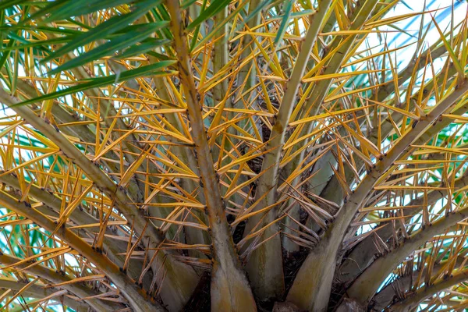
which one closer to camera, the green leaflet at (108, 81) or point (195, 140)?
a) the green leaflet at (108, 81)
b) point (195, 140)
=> a
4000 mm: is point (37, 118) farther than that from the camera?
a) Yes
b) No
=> b
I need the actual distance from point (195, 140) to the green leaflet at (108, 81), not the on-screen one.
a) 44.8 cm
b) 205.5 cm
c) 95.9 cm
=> a
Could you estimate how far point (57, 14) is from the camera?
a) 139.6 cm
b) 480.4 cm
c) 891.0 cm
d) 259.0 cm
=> a
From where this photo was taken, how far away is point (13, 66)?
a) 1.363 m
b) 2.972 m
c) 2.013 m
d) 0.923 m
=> c
